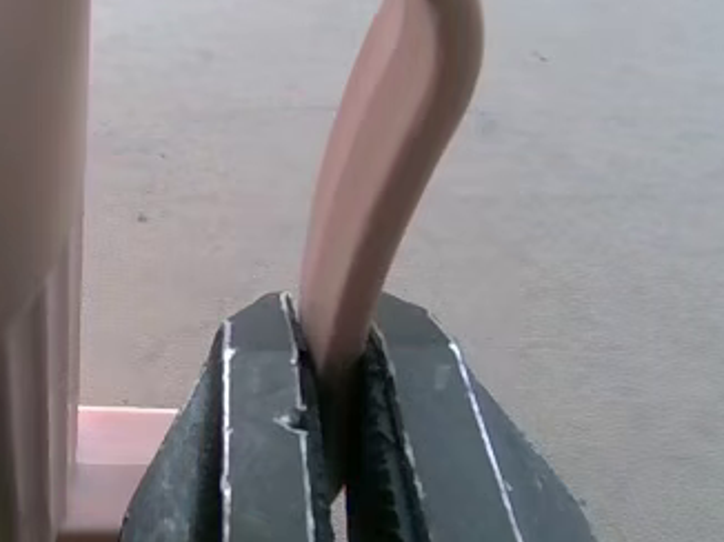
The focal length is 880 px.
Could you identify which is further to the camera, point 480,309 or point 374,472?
point 480,309

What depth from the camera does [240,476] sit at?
0.216 feet

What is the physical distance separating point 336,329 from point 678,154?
0.419ft

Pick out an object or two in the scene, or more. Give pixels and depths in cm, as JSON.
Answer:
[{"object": "thin loop handle", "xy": [378, 116], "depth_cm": 7.0}]

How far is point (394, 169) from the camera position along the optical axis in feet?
0.226

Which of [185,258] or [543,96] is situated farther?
[543,96]

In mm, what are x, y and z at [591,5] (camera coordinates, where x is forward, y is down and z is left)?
(232, -68, -58)

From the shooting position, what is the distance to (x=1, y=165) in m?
0.061

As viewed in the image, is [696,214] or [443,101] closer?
[443,101]

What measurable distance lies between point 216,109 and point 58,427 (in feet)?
0.335

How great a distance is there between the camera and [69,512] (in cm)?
9.9

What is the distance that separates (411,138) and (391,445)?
0.080ft

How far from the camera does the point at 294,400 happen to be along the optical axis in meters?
0.073

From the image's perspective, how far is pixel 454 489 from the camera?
6.8 centimetres

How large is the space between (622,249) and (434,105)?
0.103 m

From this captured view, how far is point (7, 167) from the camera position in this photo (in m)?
0.062

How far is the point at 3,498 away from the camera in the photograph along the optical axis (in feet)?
0.261

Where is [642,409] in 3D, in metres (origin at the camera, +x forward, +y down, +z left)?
(0.136, 0.020, -0.040)
